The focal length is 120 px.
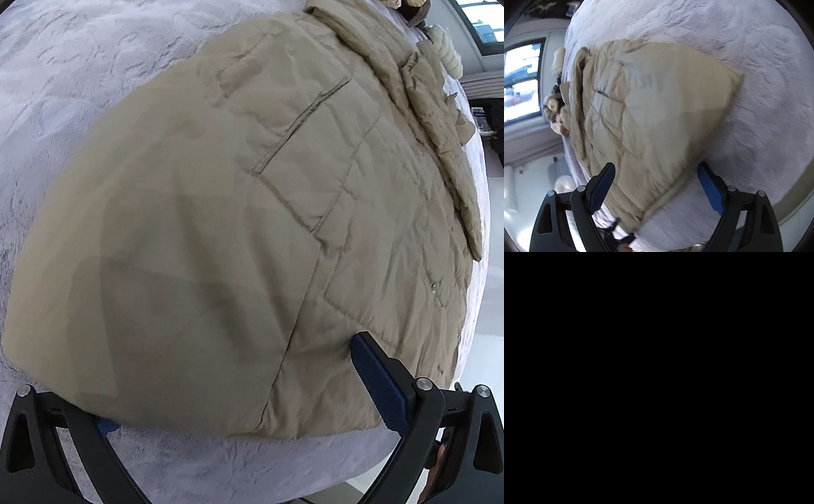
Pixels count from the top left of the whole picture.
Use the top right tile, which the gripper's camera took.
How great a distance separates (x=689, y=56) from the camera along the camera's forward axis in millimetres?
65

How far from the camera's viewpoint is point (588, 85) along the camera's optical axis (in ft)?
0.703

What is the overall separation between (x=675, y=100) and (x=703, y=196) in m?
0.101

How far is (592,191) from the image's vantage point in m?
0.067

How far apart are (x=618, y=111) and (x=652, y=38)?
99 mm

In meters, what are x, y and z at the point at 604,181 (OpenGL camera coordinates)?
(-0.041, -0.040, -0.085)

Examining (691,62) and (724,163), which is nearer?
(691,62)

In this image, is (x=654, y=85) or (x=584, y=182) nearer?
(x=654, y=85)

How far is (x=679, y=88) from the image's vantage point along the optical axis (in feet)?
0.238

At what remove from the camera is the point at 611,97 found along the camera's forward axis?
0.476ft

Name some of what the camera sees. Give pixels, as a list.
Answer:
- window (521,81)
- bedspread (756,77)
- jacket (651,116)

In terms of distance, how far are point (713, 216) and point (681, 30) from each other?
196 millimetres

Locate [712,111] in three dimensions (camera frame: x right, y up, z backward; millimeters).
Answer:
(33, 12, -62)

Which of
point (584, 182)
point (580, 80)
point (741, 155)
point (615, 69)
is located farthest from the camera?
point (584, 182)

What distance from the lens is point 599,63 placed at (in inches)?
6.41

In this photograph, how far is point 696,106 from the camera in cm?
6.7

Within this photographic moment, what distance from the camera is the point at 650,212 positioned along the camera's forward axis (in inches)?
6.43

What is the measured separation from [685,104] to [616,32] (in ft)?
0.702
